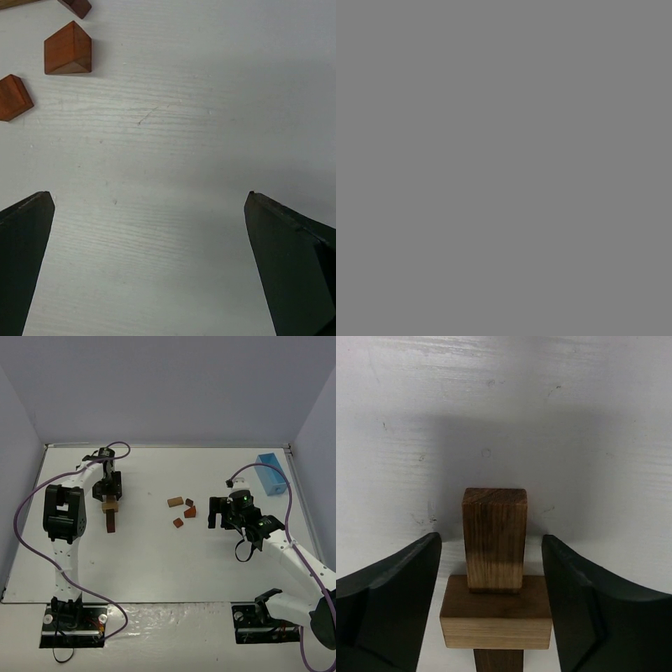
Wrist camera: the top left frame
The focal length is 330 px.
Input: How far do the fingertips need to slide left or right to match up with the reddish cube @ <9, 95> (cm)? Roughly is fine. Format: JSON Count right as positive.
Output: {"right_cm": -11}
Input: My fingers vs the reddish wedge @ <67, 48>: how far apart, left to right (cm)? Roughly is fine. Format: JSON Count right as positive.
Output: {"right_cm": -6}
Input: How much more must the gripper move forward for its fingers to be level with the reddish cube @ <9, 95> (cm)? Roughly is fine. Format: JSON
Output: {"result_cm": 13}
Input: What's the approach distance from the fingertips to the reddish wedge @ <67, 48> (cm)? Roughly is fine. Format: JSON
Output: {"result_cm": 14}
